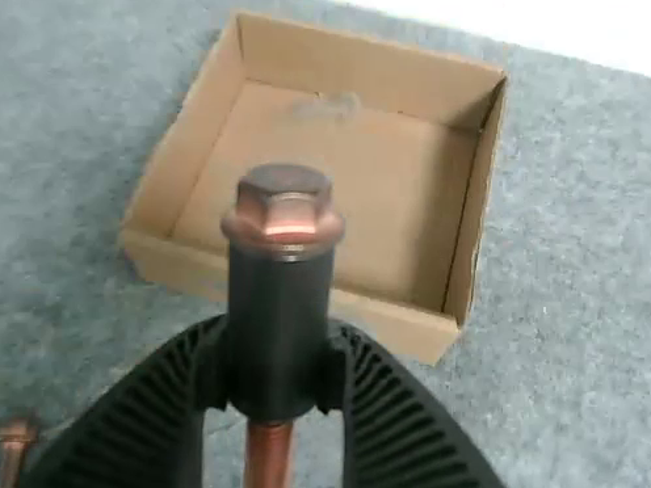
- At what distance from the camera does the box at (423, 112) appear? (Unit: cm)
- 34.1 cm
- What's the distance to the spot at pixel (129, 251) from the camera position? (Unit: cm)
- 26.4 cm
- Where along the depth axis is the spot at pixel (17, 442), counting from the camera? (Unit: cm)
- 25.3 cm
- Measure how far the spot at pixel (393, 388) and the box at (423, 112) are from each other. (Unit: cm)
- 26.3 cm
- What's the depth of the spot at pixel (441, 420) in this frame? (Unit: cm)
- 9.5 cm
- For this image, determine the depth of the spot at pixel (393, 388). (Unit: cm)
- 10.3 cm
